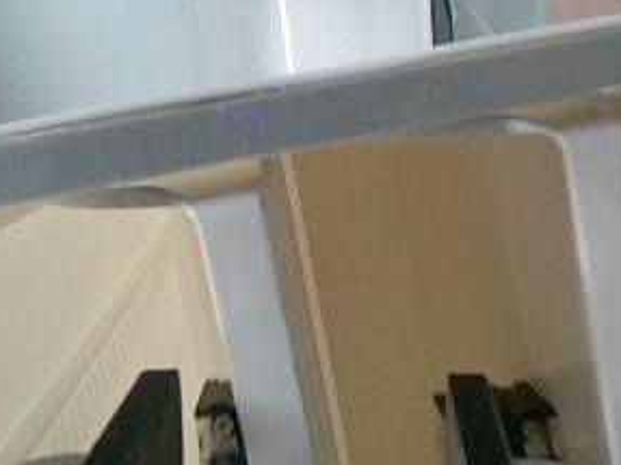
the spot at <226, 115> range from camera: 13.4 cm
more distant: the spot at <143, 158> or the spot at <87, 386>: the spot at <87, 386>
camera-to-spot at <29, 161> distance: 13.5 cm
